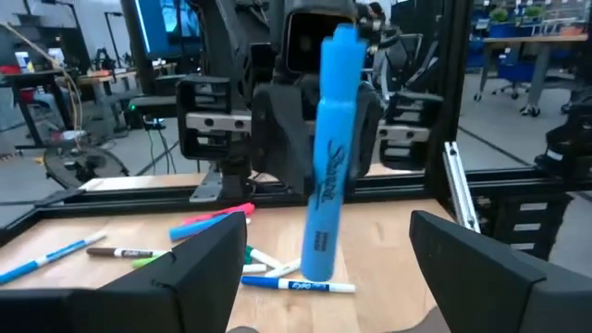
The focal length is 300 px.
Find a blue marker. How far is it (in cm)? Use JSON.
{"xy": [342, 49], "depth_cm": 11.5}
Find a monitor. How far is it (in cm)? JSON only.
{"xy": [161, 26], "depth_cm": 86.5}
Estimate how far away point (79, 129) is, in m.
3.81
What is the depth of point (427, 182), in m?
0.53
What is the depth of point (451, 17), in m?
0.42
